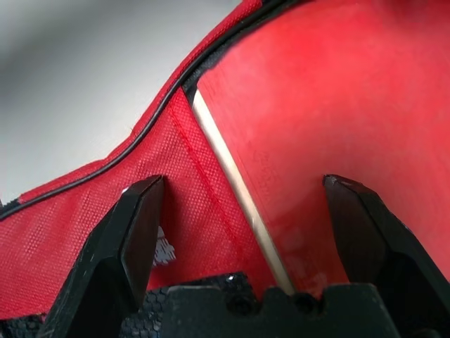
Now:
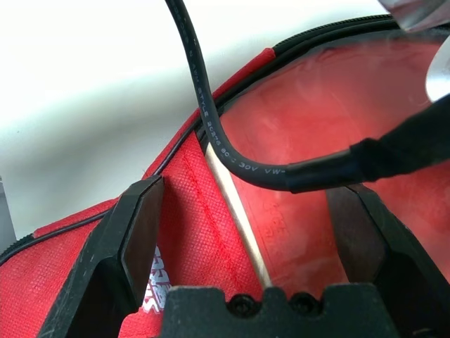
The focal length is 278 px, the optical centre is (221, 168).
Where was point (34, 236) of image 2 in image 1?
[20, 202]
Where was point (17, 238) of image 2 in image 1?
[2, 204]
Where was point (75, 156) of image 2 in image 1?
[59, 116]
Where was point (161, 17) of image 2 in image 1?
out of view
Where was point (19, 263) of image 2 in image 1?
[6, 226]
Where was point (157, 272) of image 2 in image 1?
hidden
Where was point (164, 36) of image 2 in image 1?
out of view
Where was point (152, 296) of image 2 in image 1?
hidden
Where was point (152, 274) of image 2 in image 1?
hidden
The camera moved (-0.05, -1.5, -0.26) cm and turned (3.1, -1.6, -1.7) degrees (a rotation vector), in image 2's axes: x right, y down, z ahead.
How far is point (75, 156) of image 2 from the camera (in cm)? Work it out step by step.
Match in image 1: (59, 116)
Lens distortion: small
With the camera's turn undone = (59, 116) rotated by (-3.1, 1.6, 1.7) degrees = (72, 128)
Disparity in y = 128 - 156 = -28 px
Pixels from centre = 128 - 168 = -40 px
Depth = (focal length · move down - pixels from centre · move ahead) / disparity = (278 · (-1.5) - (-40) · (-0.26)) / (-28) = (-417 - 10.4) / (-28) = -427.4 / (-28) = 15.3 cm
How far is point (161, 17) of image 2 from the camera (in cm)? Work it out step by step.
Match in image 1: out of view, so can't triangulate
Depth by eye ≈ 15.4 cm
